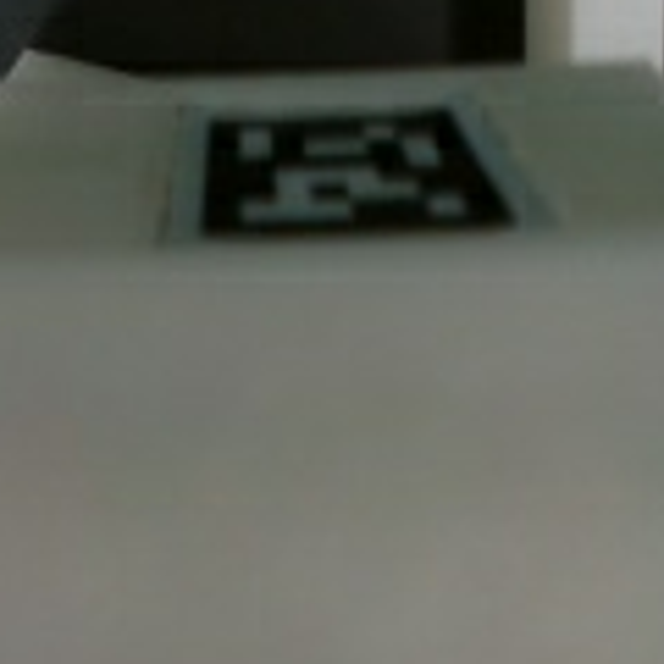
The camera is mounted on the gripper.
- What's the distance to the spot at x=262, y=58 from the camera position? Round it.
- approx. 8 inches
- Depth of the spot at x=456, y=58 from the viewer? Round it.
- approx. 9 inches
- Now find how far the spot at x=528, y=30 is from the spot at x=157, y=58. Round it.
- approx. 3 inches
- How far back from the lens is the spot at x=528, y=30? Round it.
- approx. 8 inches
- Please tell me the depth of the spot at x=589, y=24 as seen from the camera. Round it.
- approx. 7 inches
